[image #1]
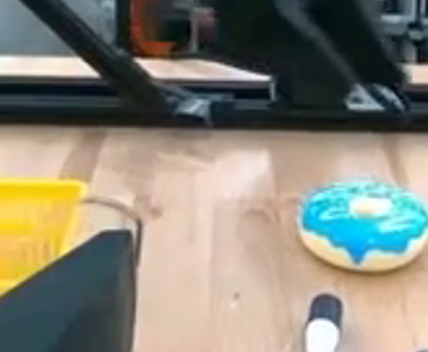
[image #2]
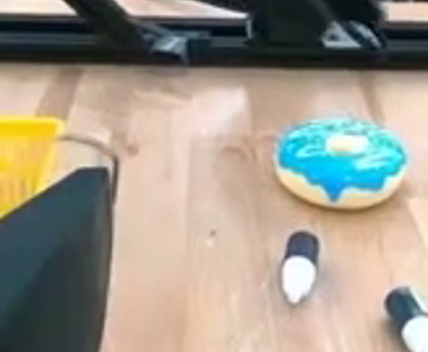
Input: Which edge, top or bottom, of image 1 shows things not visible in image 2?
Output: top
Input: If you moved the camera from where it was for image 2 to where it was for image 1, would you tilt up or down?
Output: up
